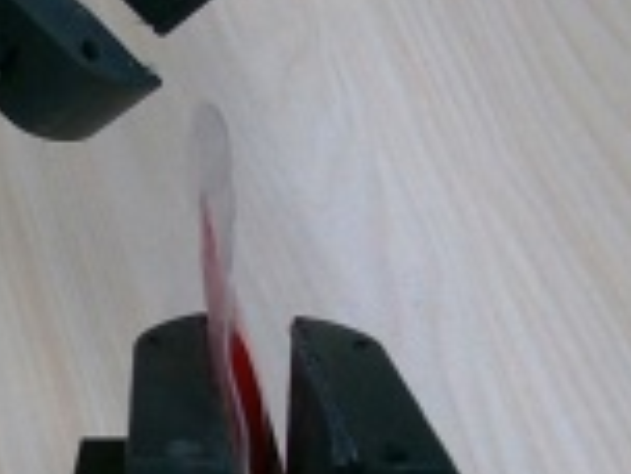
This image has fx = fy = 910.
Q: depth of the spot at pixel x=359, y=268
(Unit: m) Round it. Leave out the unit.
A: 0.31
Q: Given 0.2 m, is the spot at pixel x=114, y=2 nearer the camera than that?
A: No
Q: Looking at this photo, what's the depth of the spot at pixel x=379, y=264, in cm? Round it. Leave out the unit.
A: 31
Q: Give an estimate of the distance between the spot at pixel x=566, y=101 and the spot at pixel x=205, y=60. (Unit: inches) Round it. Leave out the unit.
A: 5
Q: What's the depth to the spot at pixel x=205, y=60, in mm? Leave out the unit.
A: 329
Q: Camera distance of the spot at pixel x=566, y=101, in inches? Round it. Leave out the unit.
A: 14
